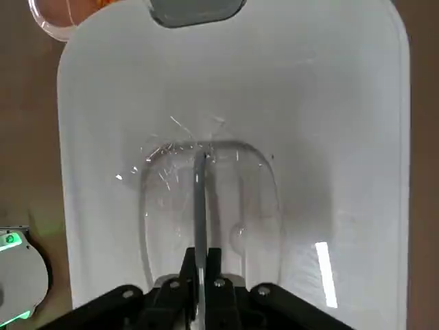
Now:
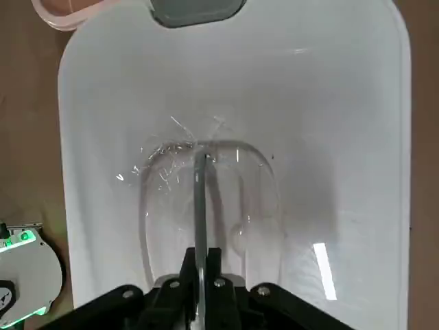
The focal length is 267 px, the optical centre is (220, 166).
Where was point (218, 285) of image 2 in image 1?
on the gripper
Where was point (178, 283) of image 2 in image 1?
on the gripper
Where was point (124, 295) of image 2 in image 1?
on the gripper
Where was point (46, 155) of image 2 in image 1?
[36, 158]
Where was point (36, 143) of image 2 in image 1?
[25, 144]
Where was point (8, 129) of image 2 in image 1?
out of view
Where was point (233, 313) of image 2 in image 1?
on the gripper
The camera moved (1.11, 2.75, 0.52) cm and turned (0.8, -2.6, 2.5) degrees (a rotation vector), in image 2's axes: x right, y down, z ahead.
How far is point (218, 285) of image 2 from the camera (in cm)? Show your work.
Match in image 1: it moves with the camera, so can't triangulate
Depth ≈ 10.6 cm
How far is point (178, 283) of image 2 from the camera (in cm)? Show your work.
Match in image 1: it moves with the camera, so can't triangulate
Depth ≈ 11.0 cm
